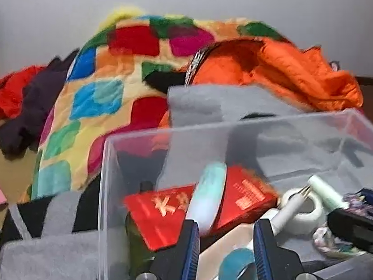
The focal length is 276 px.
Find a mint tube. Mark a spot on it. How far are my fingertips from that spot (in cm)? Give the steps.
Where the fingertips would meet: at (226, 229), depth ≈ 13.1 cm
Mint tube: at (207, 195), depth ≈ 21.5 cm
Ahead = object depth - fingertip depth = 21.5 - 13.1 = 8.4 cm
Right of the fingertips ≈ -1.5 cm
Down from the fingertips ≈ -0.6 cm
Distance = sqrt(ahead^2 + right^2 + down^2) = sqrt(8.4^2 + (-1.5)^2 + (-0.6)^2) = 8.6 cm
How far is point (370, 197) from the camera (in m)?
0.164
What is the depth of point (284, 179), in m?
0.298
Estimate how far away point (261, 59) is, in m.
0.508
